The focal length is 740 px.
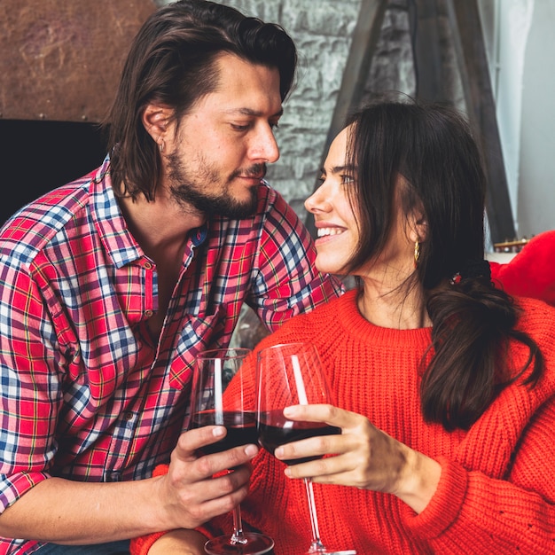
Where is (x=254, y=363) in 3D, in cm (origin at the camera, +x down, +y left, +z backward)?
(12, 3, -106)

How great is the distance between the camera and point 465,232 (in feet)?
4.60

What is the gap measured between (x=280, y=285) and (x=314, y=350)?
0.84 m

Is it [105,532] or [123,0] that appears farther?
[123,0]

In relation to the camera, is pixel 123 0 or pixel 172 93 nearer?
pixel 172 93

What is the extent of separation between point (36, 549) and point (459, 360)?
935 mm

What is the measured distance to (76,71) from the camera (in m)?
2.37

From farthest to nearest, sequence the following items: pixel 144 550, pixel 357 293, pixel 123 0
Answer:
pixel 123 0, pixel 357 293, pixel 144 550

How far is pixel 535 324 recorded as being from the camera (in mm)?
1313

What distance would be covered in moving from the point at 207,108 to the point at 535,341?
0.87m

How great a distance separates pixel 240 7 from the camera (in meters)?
3.06

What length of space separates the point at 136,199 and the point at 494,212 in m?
2.11

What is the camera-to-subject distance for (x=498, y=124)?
349 centimetres

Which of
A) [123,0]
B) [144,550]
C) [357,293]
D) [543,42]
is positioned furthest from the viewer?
[543,42]

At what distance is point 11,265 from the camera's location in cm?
140

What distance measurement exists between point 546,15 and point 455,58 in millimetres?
477

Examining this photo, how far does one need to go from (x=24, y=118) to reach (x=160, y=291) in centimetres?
98

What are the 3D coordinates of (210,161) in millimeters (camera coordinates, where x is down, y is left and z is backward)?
(-259, 150, -1657)

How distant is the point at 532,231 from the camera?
338 cm

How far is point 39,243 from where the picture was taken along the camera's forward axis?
1422mm

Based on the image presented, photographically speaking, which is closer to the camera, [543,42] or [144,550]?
[144,550]

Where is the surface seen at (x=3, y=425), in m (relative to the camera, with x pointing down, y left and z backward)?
(0.27, 0.51, -1.38)

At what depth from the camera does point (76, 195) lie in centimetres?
157
